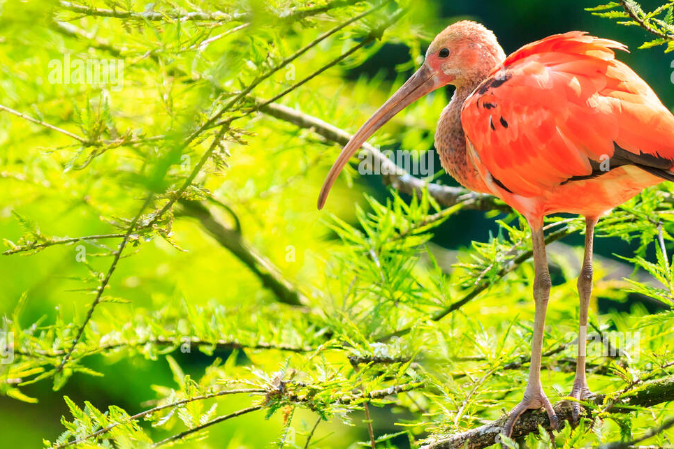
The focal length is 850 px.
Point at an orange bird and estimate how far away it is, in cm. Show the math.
Pixel: (546, 148)
Endpoints: (477, 24), (586, 394)
Size in pixels = sqrt((586 - 477)**2 + (394 - 24)**2) = 386 px
Actual size ~ 32.0 cm
Depth = focal length * actual size / size in pixels = 850 * 32.0 / 386 = 70.5 cm
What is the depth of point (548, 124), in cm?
68.5
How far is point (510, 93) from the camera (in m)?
0.709
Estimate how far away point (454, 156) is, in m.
0.810
